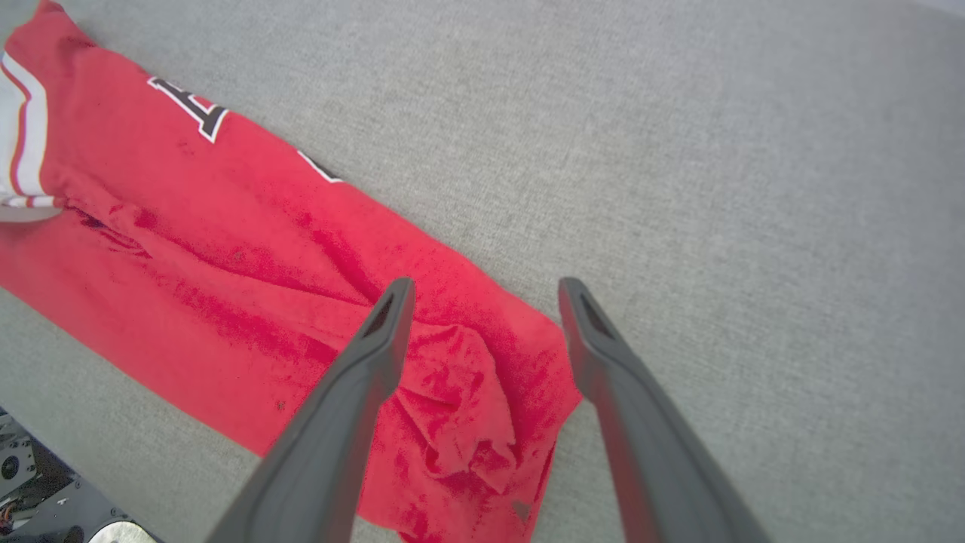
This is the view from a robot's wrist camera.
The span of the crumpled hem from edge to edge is 4.0 centimetres.
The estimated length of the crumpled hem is 6.3 centimetres.
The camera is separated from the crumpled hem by 15.2 centimetres.
